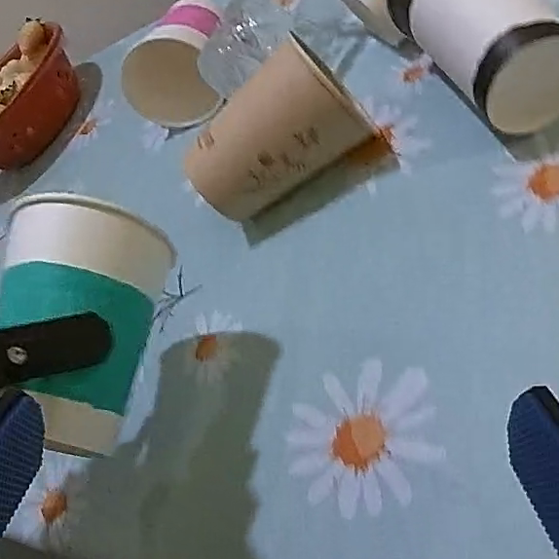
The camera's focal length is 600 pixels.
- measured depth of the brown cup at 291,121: 0.280 metres
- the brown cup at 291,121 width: 0.057 metres
